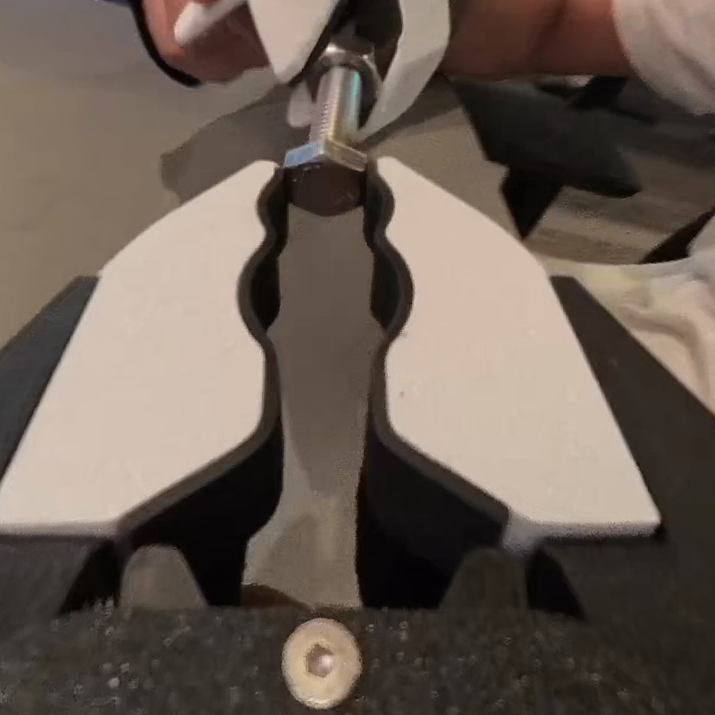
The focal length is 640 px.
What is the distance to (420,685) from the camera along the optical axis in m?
0.06

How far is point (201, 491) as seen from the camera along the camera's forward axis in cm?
7.0

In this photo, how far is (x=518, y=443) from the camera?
75 millimetres

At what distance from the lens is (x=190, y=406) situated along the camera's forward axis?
0.08 metres

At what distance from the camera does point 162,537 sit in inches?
2.72

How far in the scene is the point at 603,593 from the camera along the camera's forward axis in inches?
2.52

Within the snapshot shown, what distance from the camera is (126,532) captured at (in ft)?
0.22
